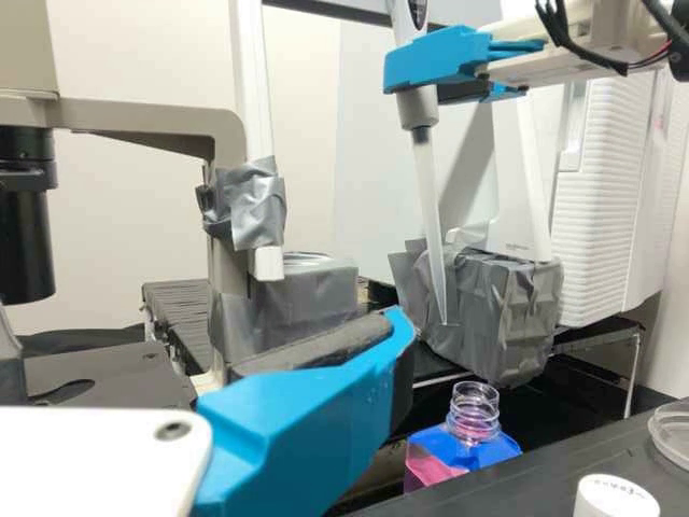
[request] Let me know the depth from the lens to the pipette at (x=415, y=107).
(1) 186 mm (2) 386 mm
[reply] (2) 386 mm
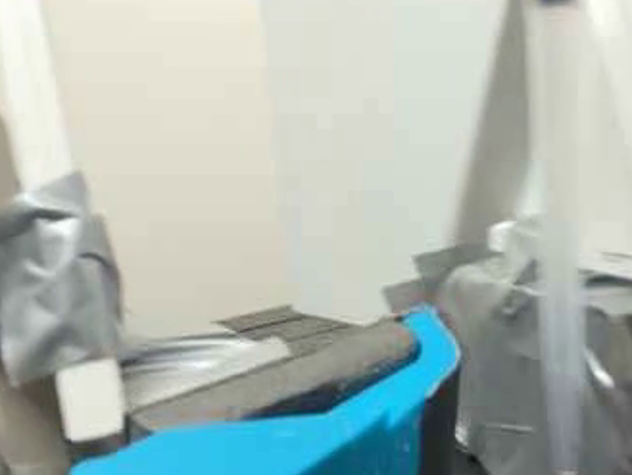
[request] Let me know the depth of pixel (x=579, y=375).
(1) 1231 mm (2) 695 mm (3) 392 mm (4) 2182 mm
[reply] (3) 392 mm
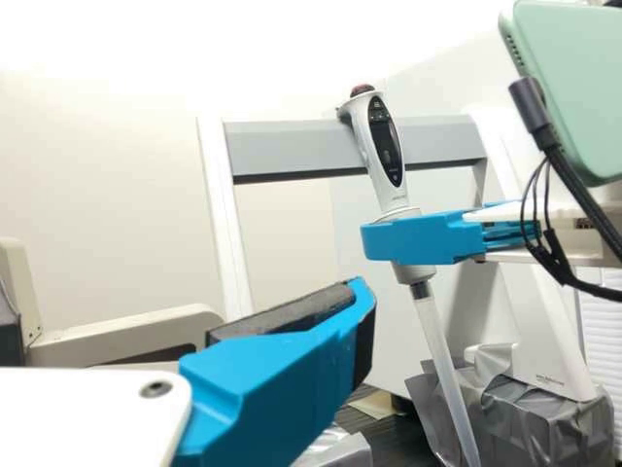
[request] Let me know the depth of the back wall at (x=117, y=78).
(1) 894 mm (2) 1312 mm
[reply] (1) 894 mm
